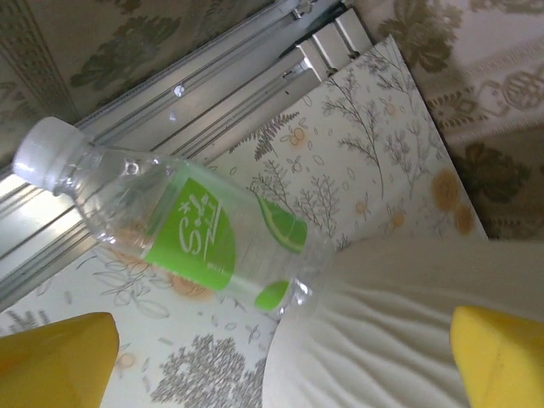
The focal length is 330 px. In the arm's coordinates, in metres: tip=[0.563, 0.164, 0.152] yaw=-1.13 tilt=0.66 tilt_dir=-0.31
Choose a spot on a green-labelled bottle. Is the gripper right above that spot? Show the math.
Green-labelled bottle: at (196, 234)
Spot straight below the gripper: (209, 279)
Offset right in the picture ≈ -0.006 m
Offset up in the picture ≈ 0.022 m
Picture right, in the arm's axes = (cos(yaw), sin(yaw)) = (cos(-1.13), sin(-1.13)) = (0.427, -0.904)
Picture up, in the arm's axes = (-sin(yaw), cos(yaw)) = (0.904, 0.427)
Move = offset right × picture right + offset up × picture up = -0.006 × (0.427, -0.904) + 0.022 × (0.904, 0.427) = (0.017, 0.015) m
Goal = tip + move = (0.563, 0.164) + (0.017, 0.015) = (0.580, 0.179) m
Distance to move = √(0.017² + 0.015²) = 0.023 m
Lined up (within 0.02 m)? 0.023 ≥ 0.02, so no
